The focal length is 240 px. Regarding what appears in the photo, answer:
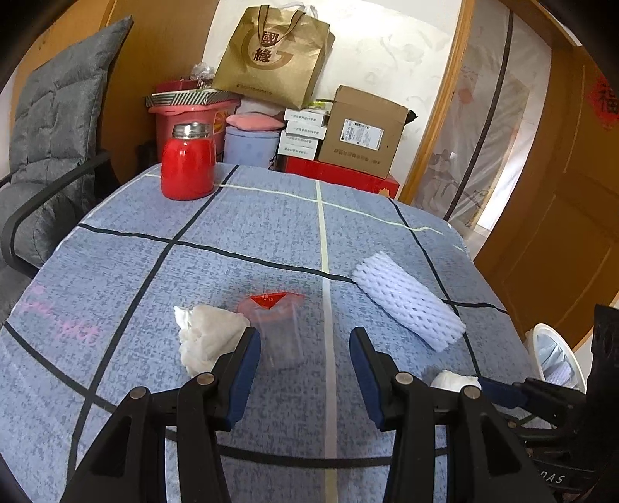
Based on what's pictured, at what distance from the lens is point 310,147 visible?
670 millimetres

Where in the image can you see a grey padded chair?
(50, 128)

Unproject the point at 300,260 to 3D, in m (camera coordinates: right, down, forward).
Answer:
(-0.007, -0.010, 0.235)

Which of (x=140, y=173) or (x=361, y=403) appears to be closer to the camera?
(x=361, y=403)

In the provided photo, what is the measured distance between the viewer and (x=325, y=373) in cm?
15.0

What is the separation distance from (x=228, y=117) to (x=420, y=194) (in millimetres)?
1040

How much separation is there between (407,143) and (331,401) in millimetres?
947

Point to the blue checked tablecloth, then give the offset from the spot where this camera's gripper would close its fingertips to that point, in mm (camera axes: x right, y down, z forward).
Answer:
(252,232), offset (-60, -76, 123)

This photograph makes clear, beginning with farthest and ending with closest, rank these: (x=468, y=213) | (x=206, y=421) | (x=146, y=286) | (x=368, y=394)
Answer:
(x=468, y=213), (x=146, y=286), (x=368, y=394), (x=206, y=421)

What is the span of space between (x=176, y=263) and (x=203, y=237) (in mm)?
46

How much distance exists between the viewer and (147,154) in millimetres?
569

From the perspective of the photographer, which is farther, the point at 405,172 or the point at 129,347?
the point at 405,172

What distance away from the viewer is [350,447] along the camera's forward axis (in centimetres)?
11.2

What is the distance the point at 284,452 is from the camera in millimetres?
104

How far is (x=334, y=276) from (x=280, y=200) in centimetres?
15.8

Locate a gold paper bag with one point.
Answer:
(271, 58)

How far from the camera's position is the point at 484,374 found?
17.0 cm

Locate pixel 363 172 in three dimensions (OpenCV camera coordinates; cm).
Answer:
(18.7, -32.3, 72.0)

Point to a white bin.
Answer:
[557, 360]

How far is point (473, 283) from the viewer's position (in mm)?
282

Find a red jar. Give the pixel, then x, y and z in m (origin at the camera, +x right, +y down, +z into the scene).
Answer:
(188, 166), at (-0.153, -0.133, 0.258)

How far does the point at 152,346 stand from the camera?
0.428 feet

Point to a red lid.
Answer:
(277, 333)
